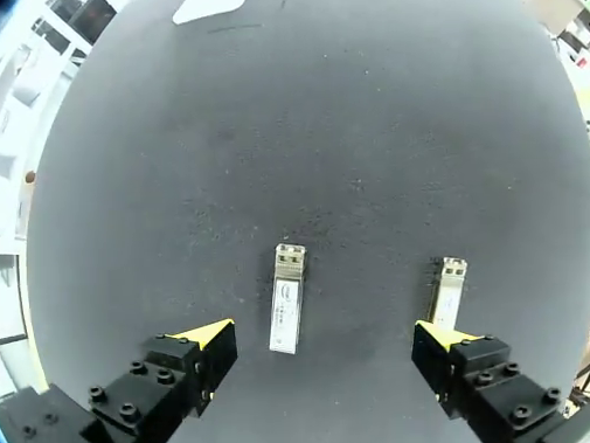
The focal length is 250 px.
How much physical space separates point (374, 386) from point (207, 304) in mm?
103

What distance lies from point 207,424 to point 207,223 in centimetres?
13.5

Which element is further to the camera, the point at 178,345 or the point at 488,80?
the point at 488,80

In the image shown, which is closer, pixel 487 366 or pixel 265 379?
pixel 487 366

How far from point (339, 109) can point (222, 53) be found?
0.11m

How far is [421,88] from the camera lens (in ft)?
0.42

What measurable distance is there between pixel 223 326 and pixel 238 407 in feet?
0.23

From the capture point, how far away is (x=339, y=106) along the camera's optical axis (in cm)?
13.3

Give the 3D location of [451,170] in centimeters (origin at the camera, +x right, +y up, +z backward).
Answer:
(8.8, 3.1, -11.7)

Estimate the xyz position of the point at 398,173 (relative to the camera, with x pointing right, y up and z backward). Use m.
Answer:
(0.055, 0.026, -0.122)

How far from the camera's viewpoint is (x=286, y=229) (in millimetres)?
126

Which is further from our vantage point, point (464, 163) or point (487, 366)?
point (464, 163)

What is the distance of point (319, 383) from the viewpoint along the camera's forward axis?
0.365ft

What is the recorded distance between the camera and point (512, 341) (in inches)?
3.71

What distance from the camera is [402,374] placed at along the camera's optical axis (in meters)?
0.10

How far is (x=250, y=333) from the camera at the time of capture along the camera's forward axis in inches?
4.77

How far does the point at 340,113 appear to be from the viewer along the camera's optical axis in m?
0.13

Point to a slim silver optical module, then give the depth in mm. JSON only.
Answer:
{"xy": [286, 315], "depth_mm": 113}
